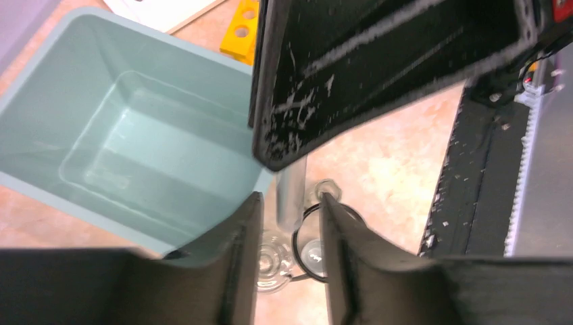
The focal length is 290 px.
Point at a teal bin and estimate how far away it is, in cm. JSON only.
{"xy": [126, 135], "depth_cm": 43.9}
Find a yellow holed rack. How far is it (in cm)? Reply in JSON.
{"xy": [239, 40], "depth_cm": 39.4}
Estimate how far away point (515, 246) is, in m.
0.426
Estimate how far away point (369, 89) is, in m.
0.083
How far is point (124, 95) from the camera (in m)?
0.438
